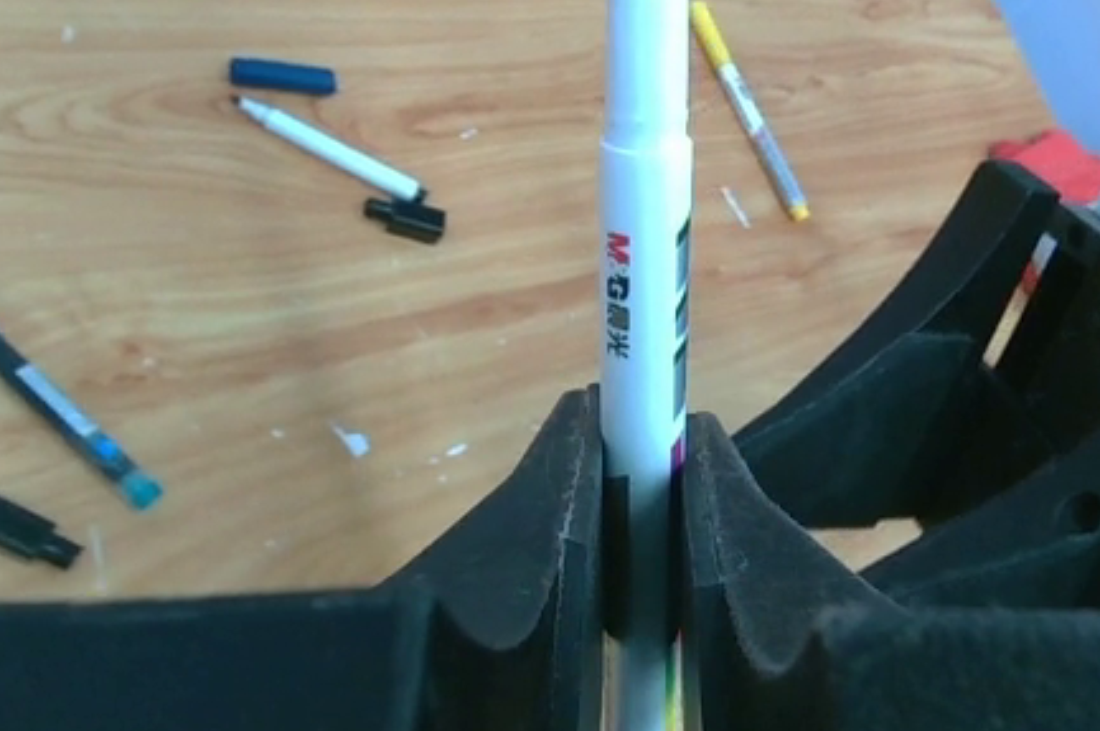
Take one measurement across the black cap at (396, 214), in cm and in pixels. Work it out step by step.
Real span ≈ 3.3 cm
Edge pixels: (364, 206), (442, 227)
Apparent span = √((442 − 364)² + (227 − 206)²) = 81 px
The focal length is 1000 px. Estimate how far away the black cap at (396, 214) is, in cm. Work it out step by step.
Depth = focal length × real span / apparent span = 1000 × 3.3 / 81 = 40.7 cm
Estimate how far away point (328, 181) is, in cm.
41.4
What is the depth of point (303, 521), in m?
0.36
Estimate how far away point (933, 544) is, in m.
0.19
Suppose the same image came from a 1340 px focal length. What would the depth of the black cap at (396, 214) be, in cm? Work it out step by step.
Depth = focal length × real span / apparent span = 1340 × 3.3 / 81 = 54.6 cm
